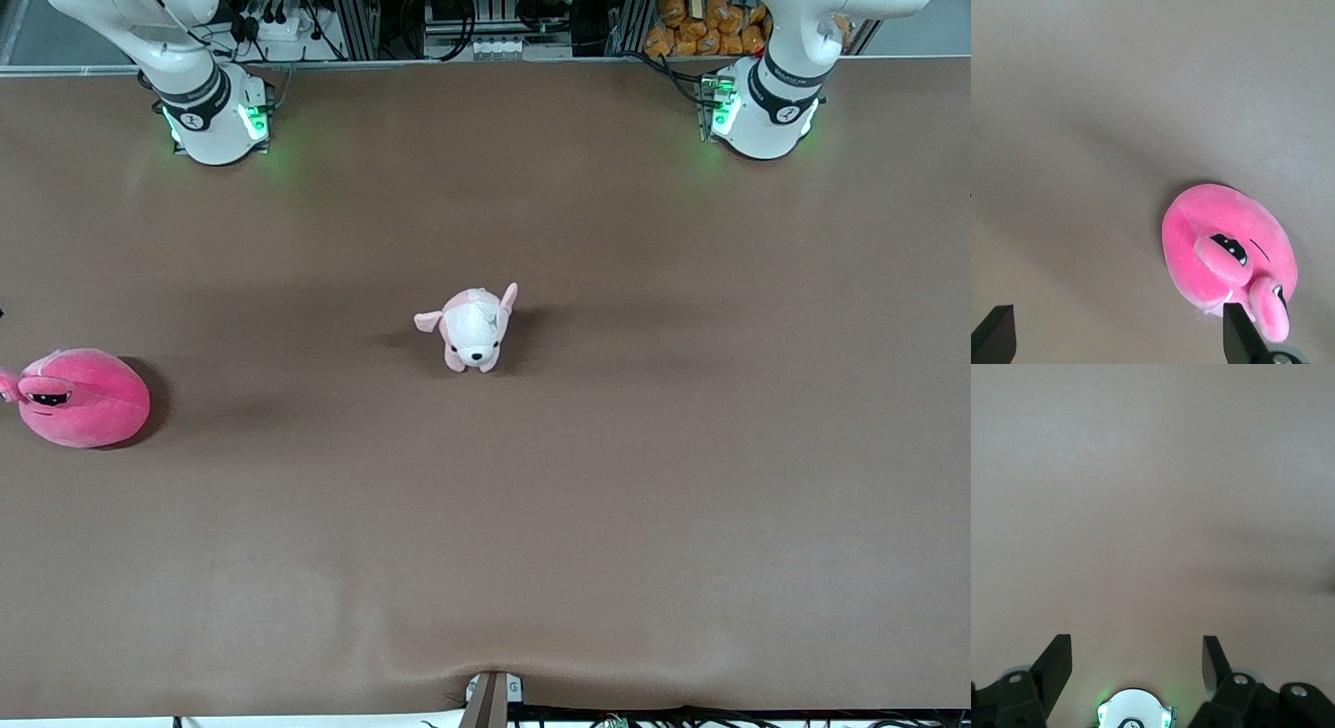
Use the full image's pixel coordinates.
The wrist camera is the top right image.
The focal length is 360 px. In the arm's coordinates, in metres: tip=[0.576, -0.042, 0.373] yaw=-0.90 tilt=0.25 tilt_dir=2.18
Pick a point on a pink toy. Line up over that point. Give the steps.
Pink toy: at (1227, 244)
Going straight down, the gripper lands at: (1187, 205)
Error right in the picture ≈ 0.049 m
Error up in the picture ≈ -0.026 m
Picture right, in the arm's axes = (cos(yaw), sin(yaw)) = (cos(-0.90), sin(-0.90)) = (0.622, -0.783)
Picture up, in the arm's axes = (-sin(yaw), cos(yaw)) = (0.783, 0.622)
Move = error right × picture right + error up × picture up = 0.049 × (0.622, -0.783) + (-0.026) × (0.783, 0.622) = (0.010, -0.055) m
Goal = tip + move = (0.576, -0.042) + (0.010, -0.055) = (0.586, -0.097) m
Length of the move = √(0.010² + (-0.055)²) = 0.056 m
Lined up before moving (within 0.02 m)? 0.056 ≥ 0.02, so no
